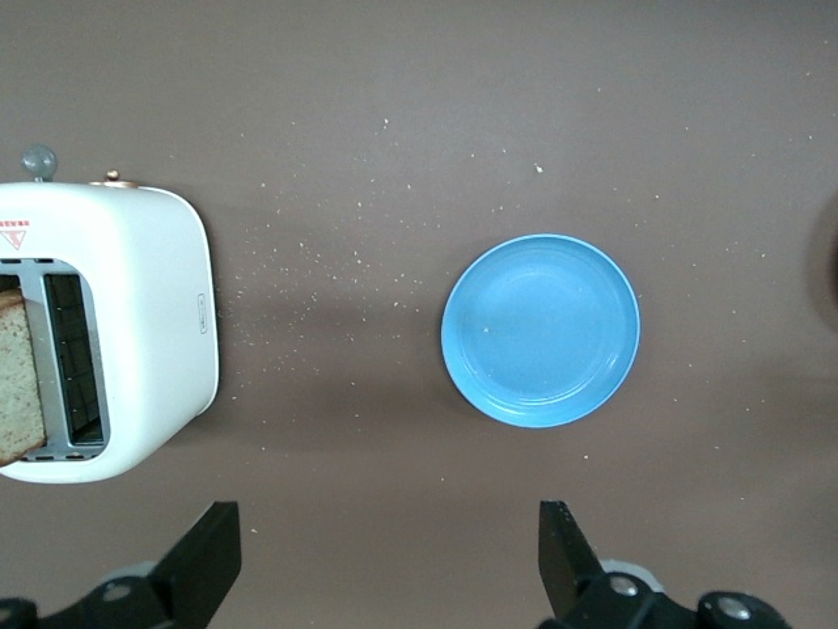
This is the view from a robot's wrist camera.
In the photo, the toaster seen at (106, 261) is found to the left of the gripper.
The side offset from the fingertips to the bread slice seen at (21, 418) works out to 27cm to the left.
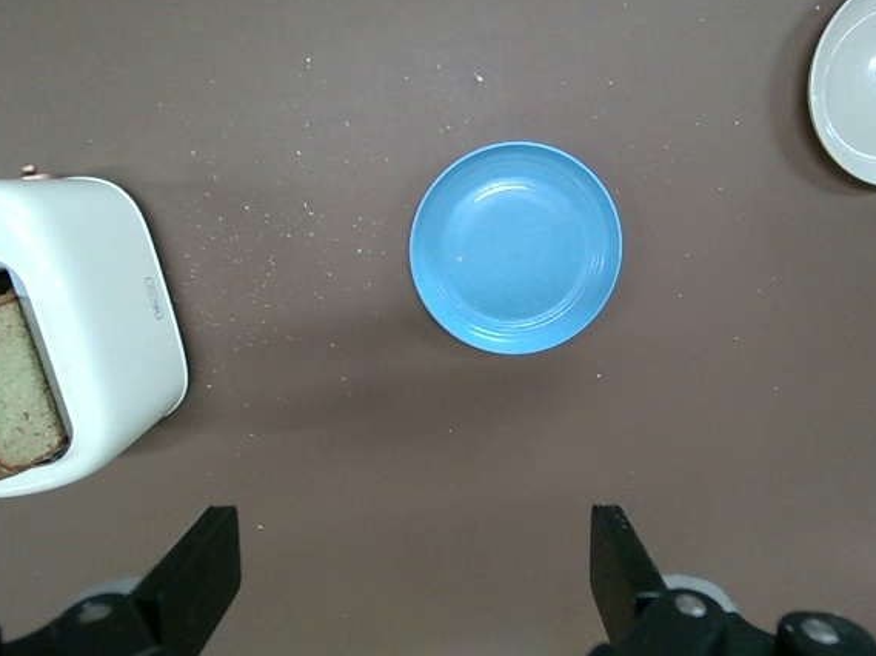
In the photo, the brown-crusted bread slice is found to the left of the gripper.
